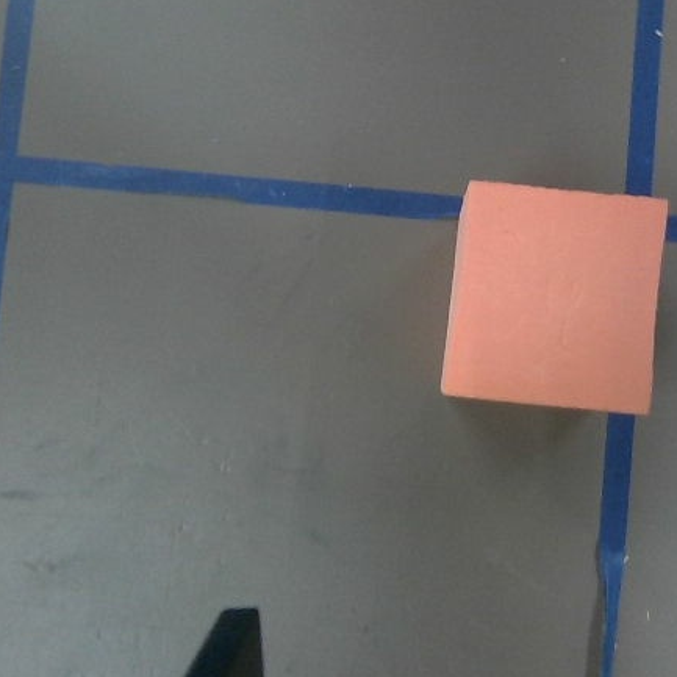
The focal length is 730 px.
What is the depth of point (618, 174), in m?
0.27
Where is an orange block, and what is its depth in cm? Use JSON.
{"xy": [557, 268], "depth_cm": 21.0}
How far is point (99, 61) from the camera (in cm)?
26.9
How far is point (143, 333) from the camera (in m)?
0.27
